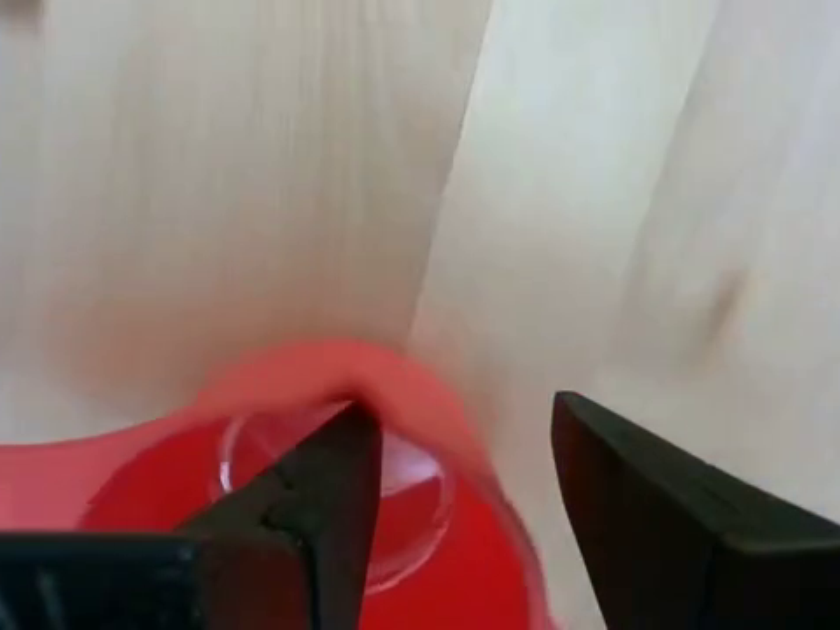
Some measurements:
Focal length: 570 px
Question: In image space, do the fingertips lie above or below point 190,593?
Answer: The fingertips appear above point 190,593 in the photo.

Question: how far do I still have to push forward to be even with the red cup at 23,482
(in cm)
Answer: 2.9 cm along the approach axis.

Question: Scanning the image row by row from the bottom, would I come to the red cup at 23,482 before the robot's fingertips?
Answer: Yes.

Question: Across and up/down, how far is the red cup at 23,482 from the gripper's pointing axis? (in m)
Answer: Aligning the claw with the red cup at 23,482 in the gripper's own frame takes 0.115 m to the left and 0.039 m down.

